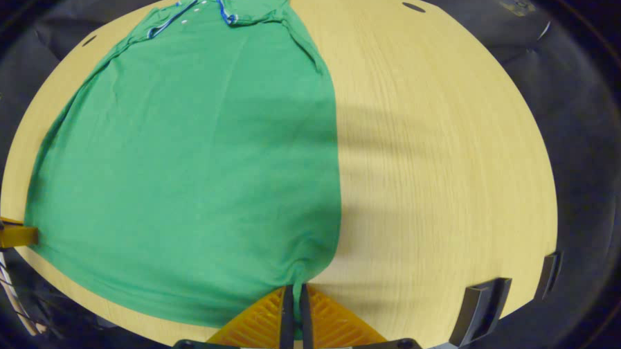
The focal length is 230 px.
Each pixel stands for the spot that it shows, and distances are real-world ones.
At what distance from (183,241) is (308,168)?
0.108 m

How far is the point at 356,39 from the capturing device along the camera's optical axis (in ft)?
0.723

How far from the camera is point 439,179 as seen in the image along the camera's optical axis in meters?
0.166

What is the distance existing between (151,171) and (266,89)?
0.410 ft

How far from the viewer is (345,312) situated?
0.102 meters

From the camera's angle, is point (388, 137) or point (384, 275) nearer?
point (384, 275)

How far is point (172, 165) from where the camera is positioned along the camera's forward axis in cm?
15.1

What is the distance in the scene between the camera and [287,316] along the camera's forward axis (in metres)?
0.096

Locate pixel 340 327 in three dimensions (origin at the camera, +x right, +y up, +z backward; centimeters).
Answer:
(1.7, -8.5, -8.5)

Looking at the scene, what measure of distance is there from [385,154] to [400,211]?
52mm

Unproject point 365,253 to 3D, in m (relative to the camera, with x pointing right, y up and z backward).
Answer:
(0.039, -0.062, -0.143)

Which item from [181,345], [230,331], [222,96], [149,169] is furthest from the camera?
[222,96]

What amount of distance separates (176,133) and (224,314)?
16.5cm

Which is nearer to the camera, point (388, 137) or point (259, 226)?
point (259, 226)

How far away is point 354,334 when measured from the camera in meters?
0.078

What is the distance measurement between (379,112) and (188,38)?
257mm

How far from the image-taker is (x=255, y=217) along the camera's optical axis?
0.144 m

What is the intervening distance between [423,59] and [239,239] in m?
0.300

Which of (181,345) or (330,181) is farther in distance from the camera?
(330,181)

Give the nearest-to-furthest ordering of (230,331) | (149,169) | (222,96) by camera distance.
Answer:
1. (230,331)
2. (149,169)
3. (222,96)

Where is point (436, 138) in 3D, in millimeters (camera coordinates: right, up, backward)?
(115, 39, -179)

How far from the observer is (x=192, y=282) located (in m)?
0.124

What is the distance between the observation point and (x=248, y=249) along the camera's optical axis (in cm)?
13.7
